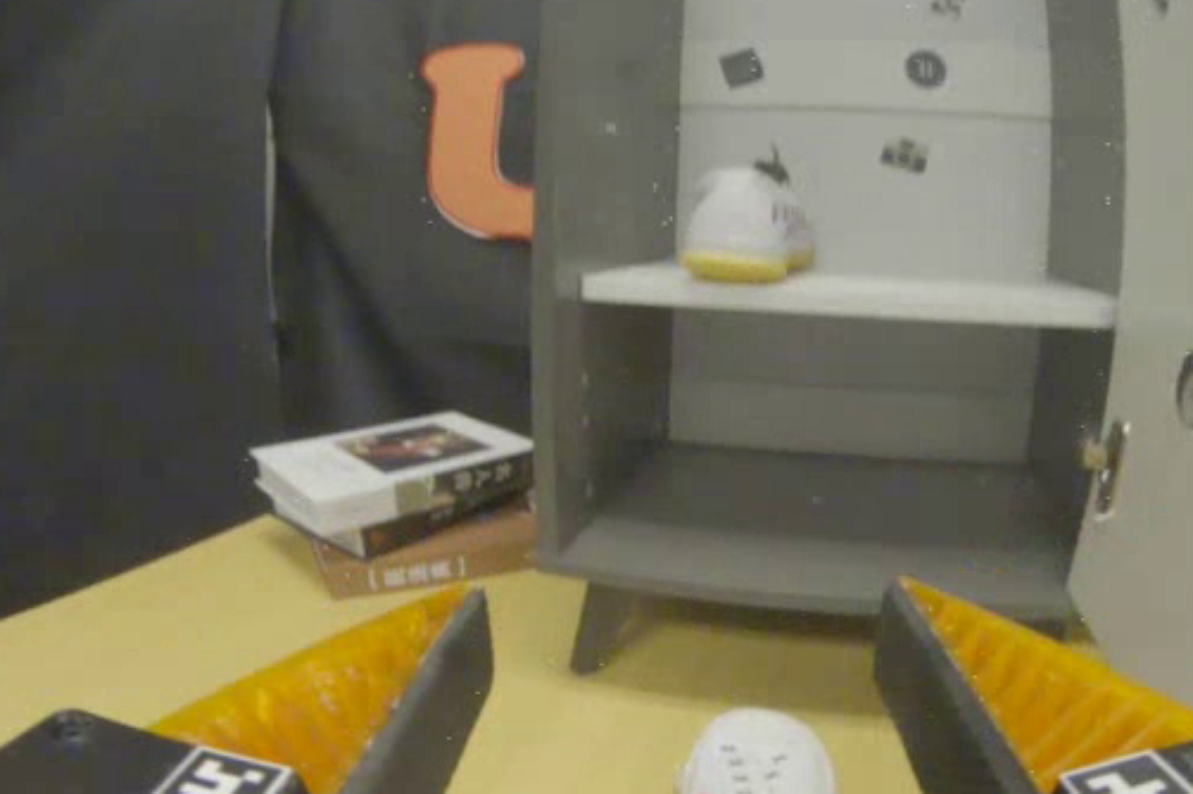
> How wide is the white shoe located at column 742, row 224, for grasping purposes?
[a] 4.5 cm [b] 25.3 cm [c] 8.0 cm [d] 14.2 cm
c
